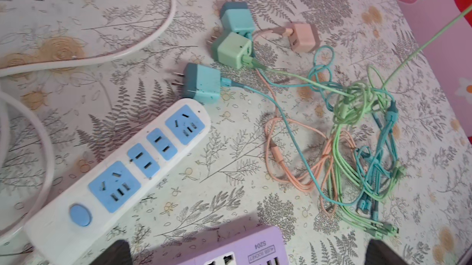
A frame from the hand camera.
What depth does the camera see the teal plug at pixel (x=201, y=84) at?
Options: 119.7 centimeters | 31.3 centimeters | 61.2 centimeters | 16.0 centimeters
31.3 centimeters
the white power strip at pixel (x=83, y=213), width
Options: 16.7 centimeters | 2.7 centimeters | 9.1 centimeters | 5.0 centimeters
5.0 centimeters
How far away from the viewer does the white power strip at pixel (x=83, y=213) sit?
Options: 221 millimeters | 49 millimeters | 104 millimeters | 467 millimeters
221 millimeters
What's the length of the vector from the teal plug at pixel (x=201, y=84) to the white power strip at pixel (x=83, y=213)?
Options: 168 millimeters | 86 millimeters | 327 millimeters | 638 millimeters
168 millimeters
